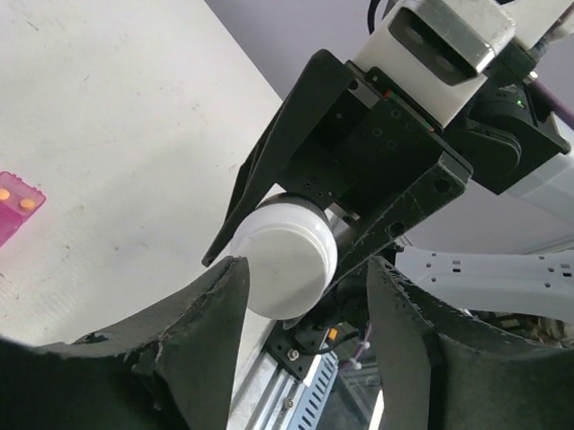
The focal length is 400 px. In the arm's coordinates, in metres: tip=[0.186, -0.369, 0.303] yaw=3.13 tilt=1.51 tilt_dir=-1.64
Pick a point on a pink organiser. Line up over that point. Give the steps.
Pink organiser: at (10, 200)
Where the gripper would land: (276, 277)
Gap right in the image ≈ -0.092 m
Gap up in the image ≈ 0.117 m
Image right, in the arm's axes = (cos(yaw), sin(yaw)) = (cos(3.13), sin(3.13)) = (-1.000, 0.012)
Image up, in the arm's axes = (-sin(yaw), cos(yaw)) = (-0.012, -1.000)
Move = gap right · image right + gap up · image up = -0.092 · (-1.000, 0.012) + 0.117 · (-0.012, -1.000) = (0.091, -0.118) m
Target = tip + move = (0.186, -0.369) + (0.091, -0.118) = (0.277, -0.487) m
Length of the move = √(0.091² + (-0.118)²) = 0.149 m
Lined up to begin with (within 0.02 m)? 0.149 ≥ 0.02, so no
